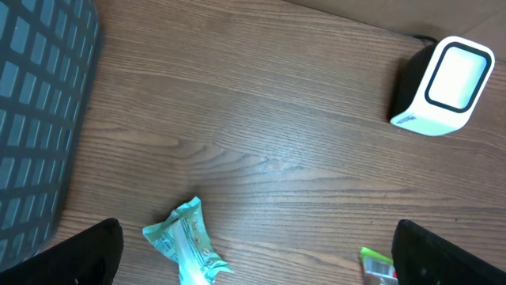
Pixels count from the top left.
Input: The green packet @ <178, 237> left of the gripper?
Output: Yep.
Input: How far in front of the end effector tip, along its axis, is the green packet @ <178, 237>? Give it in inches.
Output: 6.3 in.
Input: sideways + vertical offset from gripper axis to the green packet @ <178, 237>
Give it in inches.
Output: 3.6 in to the left; 6.6 in down.
